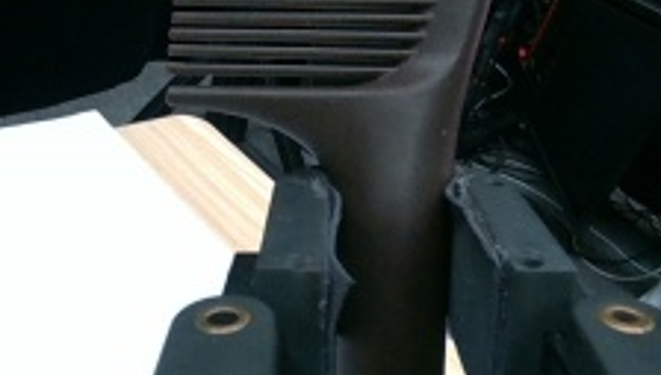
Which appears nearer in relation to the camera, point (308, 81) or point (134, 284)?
point (308, 81)

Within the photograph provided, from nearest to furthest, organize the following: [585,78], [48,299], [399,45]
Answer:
1. [399,45]
2. [48,299]
3. [585,78]

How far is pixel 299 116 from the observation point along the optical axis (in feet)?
0.289

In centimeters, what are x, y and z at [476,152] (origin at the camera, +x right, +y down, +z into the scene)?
(42.8, -10.4, 187.5)

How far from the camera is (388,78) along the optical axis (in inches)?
3.36

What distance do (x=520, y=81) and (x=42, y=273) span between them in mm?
1691

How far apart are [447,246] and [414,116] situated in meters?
0.020

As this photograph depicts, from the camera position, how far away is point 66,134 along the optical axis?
0.464m

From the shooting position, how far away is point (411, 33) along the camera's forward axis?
8.5 cm

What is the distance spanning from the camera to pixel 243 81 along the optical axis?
92mm

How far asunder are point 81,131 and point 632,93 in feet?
4.238

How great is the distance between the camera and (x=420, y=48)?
0.085 metres

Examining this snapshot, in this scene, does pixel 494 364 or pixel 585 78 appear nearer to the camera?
pixel 494 364

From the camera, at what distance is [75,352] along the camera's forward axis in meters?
0.326

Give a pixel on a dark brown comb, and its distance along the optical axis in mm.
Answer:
[346,7], 87 mm

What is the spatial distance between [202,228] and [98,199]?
7.0 centimetres

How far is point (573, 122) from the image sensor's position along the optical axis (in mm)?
1648

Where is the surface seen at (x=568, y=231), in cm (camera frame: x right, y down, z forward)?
(60.9, 11.3, 163.8)
